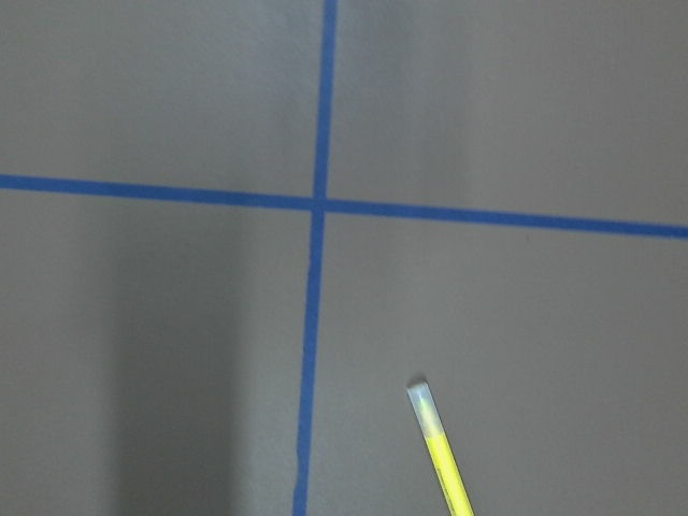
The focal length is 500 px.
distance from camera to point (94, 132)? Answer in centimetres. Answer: 36
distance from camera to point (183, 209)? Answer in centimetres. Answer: 36
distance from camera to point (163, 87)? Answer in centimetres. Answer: 36
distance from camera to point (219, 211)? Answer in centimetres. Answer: 36
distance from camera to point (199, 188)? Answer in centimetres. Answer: 36
